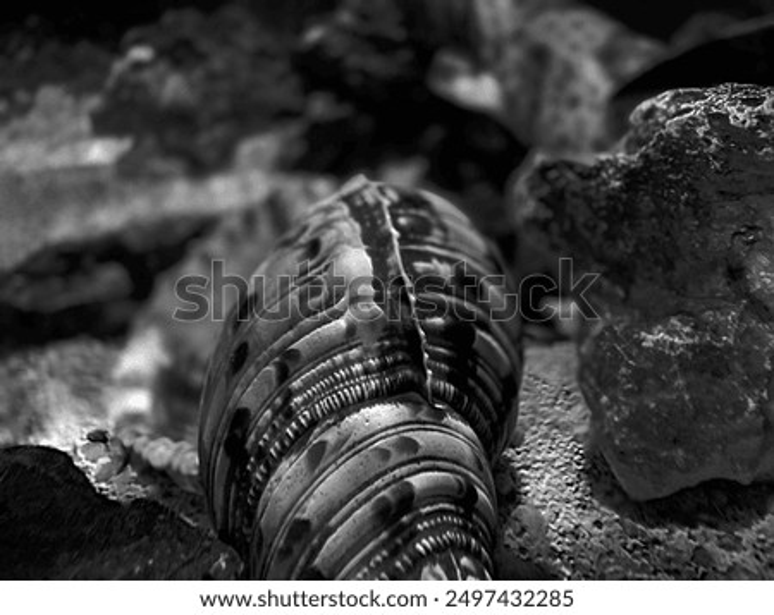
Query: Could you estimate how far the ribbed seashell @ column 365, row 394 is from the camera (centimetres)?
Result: 9.5 cm from the camera.
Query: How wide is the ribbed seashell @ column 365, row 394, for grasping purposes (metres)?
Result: About 0.029 m, judging by the image.
